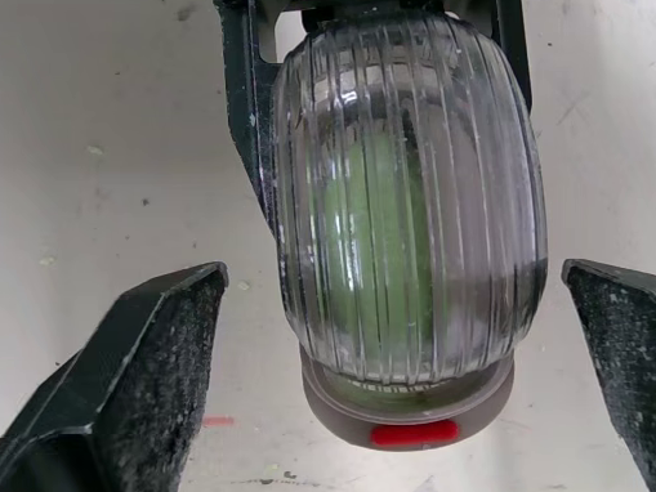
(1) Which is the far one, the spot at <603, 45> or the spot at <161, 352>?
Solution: The spot at <603, 45> sits farther back.
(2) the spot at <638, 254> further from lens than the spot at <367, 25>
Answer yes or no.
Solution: yes
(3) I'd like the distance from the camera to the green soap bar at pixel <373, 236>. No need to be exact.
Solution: Estimated at 83mm.
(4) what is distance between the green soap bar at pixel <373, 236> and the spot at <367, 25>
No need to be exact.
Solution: Looks like 42mm.
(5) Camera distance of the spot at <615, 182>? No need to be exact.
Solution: The depth is 182mm.
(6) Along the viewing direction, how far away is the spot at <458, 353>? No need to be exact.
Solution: Estimated at 87mm.
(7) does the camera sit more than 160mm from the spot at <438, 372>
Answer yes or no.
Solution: no
